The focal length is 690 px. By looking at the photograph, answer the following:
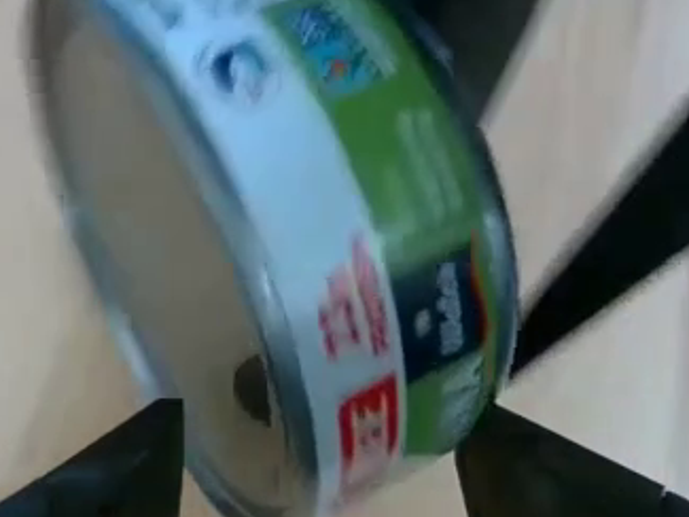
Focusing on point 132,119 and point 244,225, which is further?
point 132,119

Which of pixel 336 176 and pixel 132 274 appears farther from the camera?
pixel 132 274

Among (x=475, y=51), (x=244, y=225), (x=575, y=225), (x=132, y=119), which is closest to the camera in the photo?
(x=244, y=225)

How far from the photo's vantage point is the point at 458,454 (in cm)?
9.4

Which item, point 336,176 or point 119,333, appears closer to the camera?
point 336,176

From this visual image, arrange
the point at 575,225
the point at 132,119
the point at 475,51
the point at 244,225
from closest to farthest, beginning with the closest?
the point at 244,225 → the point at 132,119 → the point at 475,51 → the point at 575,225

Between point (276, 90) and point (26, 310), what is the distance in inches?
3.42

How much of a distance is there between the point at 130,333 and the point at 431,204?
7.5cm

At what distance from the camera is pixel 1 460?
0.119 metres

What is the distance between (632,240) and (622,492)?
3.2 centimetres

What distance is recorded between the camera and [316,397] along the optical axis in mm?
70

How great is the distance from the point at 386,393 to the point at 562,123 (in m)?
0.139

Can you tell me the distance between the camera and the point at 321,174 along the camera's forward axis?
69 mm

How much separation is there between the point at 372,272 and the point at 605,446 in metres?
0.121

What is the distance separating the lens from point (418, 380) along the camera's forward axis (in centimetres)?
7.8

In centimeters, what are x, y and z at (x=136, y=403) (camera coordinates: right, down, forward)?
(-4.2, 2.9, 13.1)

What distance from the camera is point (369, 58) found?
0.075 meters

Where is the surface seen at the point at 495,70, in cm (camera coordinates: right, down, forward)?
(2.5, -3.2, 12.6)

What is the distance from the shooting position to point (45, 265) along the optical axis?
0.134 m

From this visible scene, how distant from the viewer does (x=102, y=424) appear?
128 millimetres

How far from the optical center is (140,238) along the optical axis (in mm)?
114

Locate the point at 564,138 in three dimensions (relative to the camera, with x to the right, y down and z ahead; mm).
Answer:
(56, -31, 193)
